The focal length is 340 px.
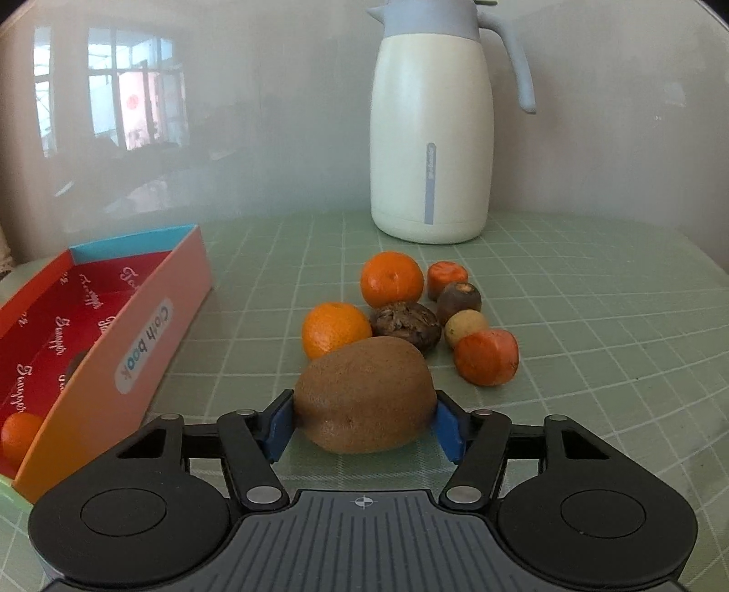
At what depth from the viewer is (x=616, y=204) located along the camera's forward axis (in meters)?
0.41

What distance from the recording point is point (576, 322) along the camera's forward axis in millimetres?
219

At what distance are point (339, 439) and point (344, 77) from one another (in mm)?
394

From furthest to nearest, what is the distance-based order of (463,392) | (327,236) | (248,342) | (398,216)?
(327,236)
(398,216)
(248,342)
(463,392)

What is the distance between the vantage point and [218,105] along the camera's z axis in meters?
0.35

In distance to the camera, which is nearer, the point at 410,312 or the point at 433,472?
the point at 433,472

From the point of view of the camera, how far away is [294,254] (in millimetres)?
320

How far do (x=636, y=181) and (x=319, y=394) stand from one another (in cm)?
58.3

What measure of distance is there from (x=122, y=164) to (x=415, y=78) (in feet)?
1.38

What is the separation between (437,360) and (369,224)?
227mm

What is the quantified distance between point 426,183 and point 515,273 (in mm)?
112

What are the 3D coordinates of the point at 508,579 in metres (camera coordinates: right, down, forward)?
(0.022, 0.041, 0.037)

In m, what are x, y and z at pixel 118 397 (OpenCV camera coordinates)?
(-0.124, 0.042, 0.136)

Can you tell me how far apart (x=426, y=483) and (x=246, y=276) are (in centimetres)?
23.0

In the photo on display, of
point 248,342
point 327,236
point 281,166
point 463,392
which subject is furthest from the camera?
point 281,166

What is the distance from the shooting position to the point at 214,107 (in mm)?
346

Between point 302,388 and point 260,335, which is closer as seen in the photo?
point 302,388

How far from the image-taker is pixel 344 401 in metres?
0.13

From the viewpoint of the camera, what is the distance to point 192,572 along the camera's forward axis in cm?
3.7

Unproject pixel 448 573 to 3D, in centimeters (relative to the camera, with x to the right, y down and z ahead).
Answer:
(1.3, 4.0, 4.0)

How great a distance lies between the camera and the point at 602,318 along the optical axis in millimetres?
221

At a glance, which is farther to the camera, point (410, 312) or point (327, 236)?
point (327, 236)

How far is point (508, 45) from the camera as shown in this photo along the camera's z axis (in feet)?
0.75
